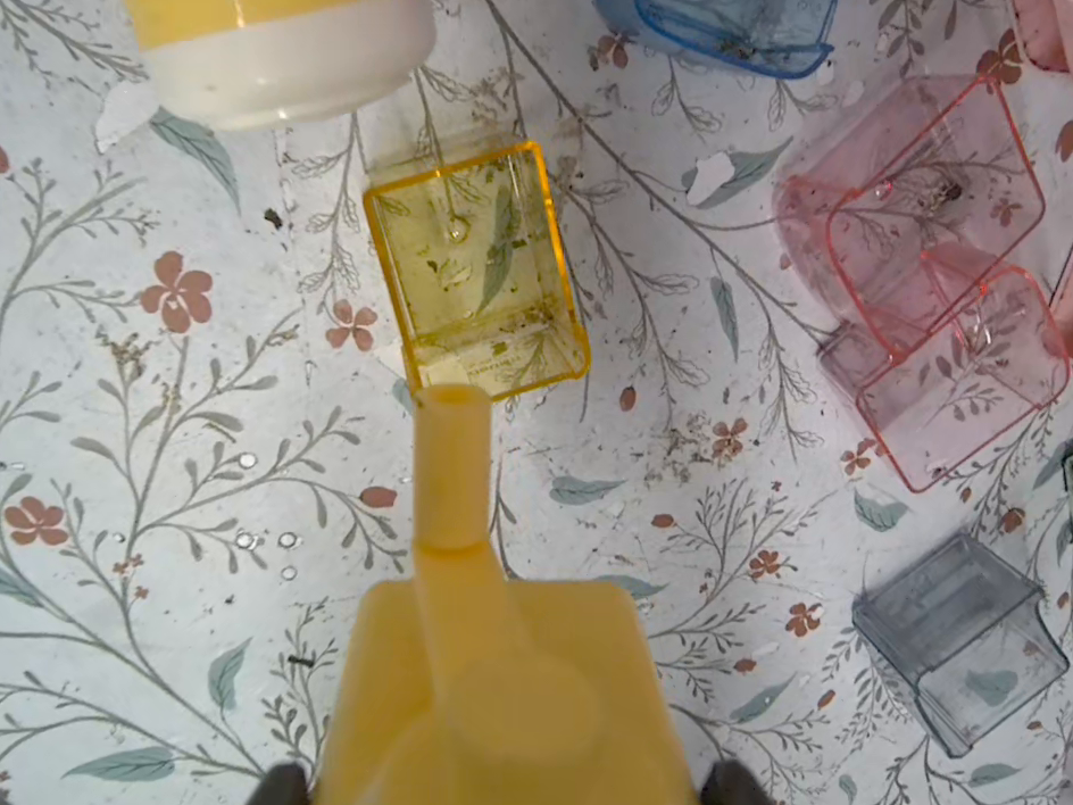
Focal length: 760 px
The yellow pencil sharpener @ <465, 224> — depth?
213 mm
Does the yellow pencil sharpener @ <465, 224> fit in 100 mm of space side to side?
yes
